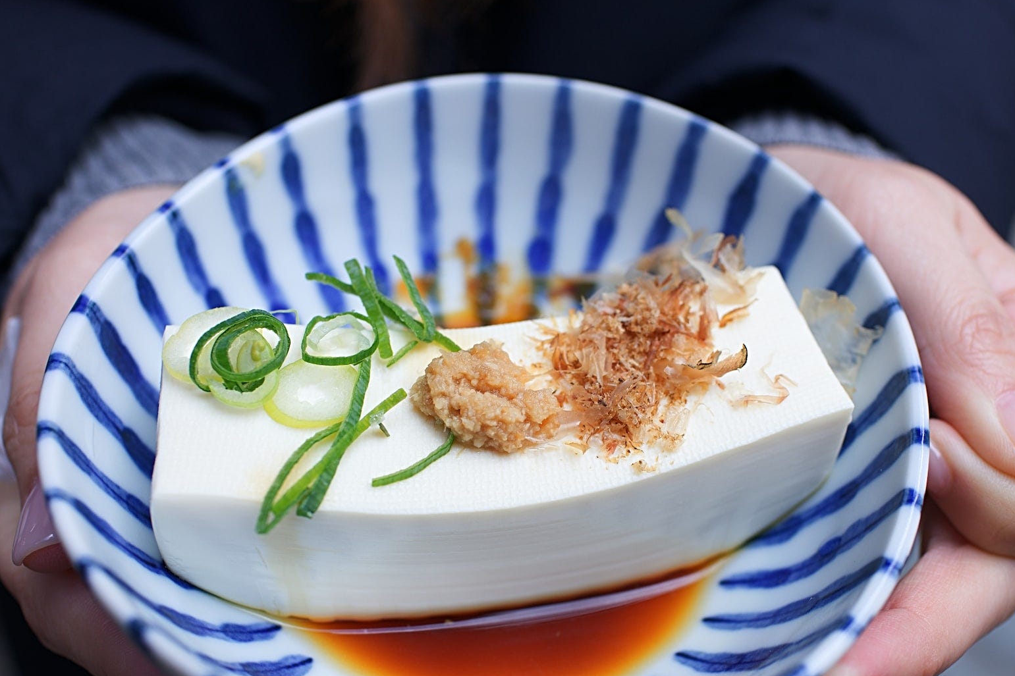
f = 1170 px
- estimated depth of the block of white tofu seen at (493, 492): 7.5 inches.
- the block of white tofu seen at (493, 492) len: 4.5 inches.
